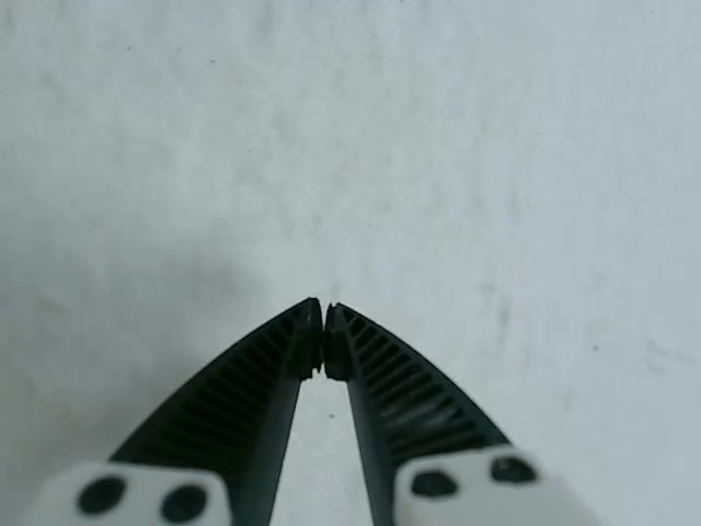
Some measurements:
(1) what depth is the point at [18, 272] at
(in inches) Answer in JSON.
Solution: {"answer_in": 5.3}
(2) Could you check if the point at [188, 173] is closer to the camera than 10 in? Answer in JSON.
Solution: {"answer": true}
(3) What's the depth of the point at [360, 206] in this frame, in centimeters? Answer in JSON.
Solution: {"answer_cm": 17.9}
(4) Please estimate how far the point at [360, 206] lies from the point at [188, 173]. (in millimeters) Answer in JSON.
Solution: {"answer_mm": 60}
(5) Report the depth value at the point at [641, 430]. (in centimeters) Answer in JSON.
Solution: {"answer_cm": 22.0}
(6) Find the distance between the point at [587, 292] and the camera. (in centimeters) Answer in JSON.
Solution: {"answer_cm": 21.7}
